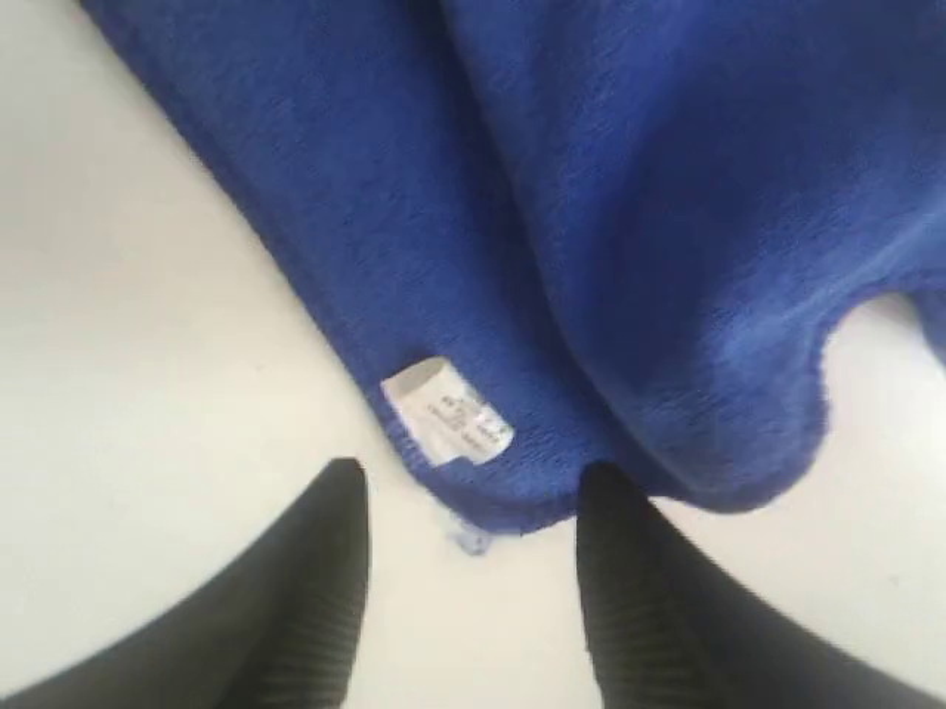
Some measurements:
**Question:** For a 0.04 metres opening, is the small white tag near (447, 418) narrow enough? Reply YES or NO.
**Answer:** YES

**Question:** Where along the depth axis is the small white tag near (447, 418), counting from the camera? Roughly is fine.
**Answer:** 16 centimetres

